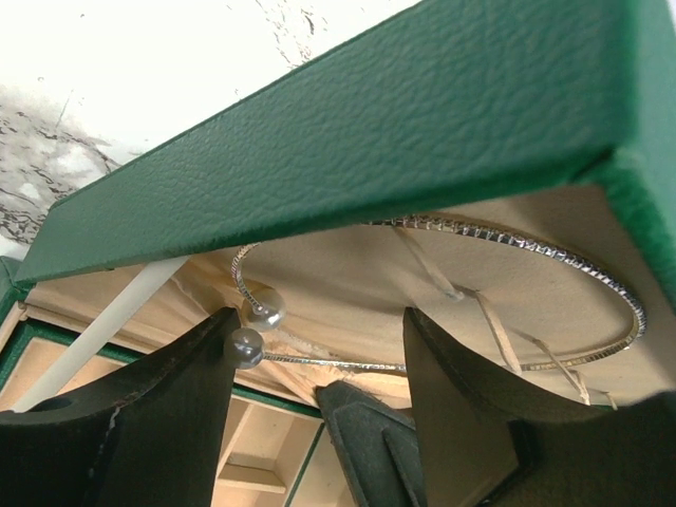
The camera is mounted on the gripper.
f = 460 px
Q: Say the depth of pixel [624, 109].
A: 1.8 inches
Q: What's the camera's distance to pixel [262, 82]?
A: 9.7 inches
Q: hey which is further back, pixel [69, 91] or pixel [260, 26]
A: Pixel [260, 26]
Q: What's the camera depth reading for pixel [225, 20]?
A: 8.9 inches
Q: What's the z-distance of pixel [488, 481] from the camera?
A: 2.5 inches
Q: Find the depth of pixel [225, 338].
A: 5.0 inches
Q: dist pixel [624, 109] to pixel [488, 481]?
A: 2.0 inches
